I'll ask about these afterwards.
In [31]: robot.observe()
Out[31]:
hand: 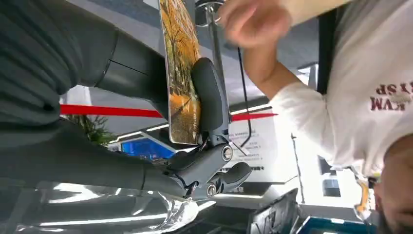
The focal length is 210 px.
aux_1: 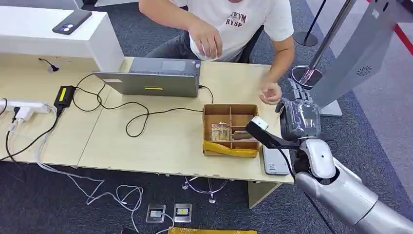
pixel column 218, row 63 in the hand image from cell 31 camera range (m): 1.64
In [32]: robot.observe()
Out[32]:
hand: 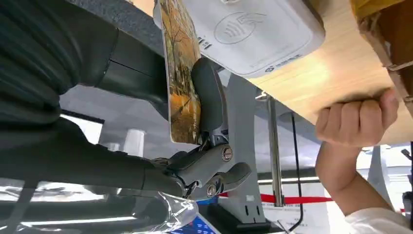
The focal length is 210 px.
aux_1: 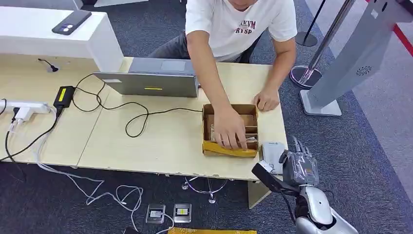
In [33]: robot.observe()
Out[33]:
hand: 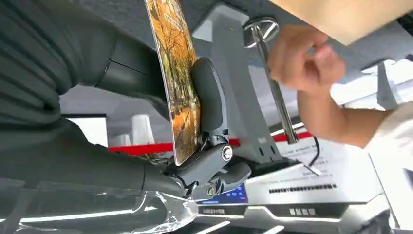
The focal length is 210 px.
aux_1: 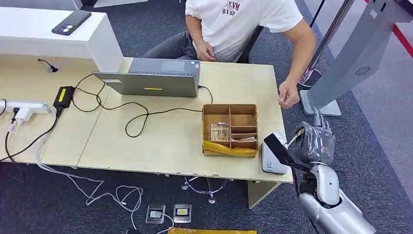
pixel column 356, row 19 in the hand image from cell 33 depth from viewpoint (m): 0.43
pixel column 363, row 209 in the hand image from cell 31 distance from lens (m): 1.51
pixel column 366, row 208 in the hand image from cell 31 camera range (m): 1.51
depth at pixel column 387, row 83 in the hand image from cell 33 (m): 2.83
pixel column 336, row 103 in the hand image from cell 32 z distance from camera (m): 0.35
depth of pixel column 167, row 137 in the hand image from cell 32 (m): 3.41
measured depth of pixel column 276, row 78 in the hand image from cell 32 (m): 0.29
